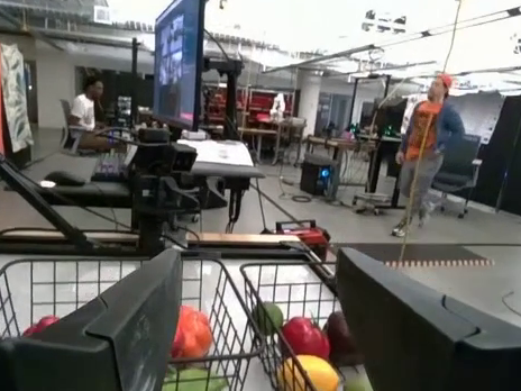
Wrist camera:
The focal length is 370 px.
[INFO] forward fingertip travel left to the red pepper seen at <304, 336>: 0.296 meters.
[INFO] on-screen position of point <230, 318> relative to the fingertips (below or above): Below.
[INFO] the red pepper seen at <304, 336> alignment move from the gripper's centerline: Right 0.092 meters / down 0.279 meters.
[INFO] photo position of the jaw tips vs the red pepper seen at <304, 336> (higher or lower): Higher.
